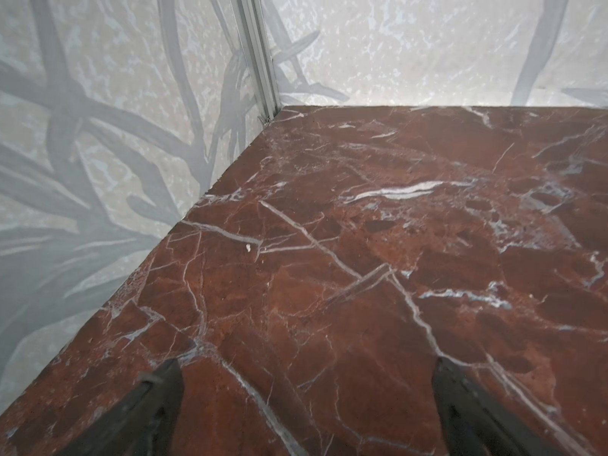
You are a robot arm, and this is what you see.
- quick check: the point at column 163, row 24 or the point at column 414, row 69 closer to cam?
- The point at column 163, row 24.
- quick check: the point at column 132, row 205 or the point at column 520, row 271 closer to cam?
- The point at column 520, row 271.
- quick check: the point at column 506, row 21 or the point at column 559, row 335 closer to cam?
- The point at column 559, row 335.
